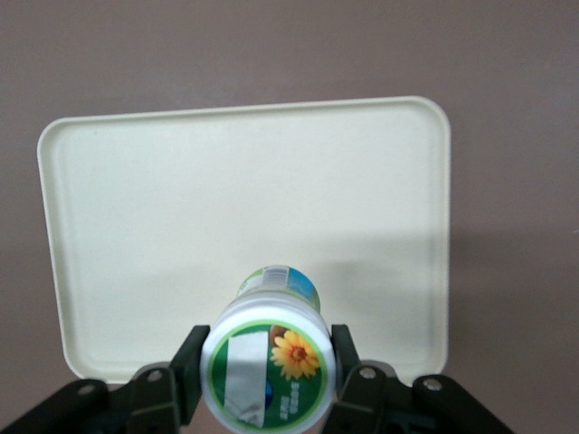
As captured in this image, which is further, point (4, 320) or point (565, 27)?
point (4, 320)

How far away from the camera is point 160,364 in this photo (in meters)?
0.112

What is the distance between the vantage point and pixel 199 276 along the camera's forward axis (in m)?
0.343

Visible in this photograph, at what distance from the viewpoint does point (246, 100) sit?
12.61 inches

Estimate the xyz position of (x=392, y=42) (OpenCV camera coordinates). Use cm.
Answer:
(8.6, -15.4, 30.4)

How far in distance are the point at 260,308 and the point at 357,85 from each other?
0.805 ft

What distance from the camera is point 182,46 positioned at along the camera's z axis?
1.049ft

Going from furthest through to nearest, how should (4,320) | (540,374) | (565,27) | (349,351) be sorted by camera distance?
(4,320) → (540,374) → (565,27) → (349,351)

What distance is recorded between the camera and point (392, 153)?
0.314 m

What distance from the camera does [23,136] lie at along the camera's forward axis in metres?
0.343

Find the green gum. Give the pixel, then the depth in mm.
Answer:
(269, 363), 129 mm

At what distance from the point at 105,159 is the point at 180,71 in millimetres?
112

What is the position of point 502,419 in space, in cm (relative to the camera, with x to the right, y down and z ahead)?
(20.4, 19.8, 33.7)

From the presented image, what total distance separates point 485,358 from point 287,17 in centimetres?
36.7

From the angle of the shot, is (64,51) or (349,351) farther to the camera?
(64,51)

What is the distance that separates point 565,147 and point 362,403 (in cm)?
32.7

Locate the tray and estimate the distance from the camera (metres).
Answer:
(163,208), 0.338 metres

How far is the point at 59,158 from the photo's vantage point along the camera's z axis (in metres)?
0.341

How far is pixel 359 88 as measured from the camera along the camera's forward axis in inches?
12.24
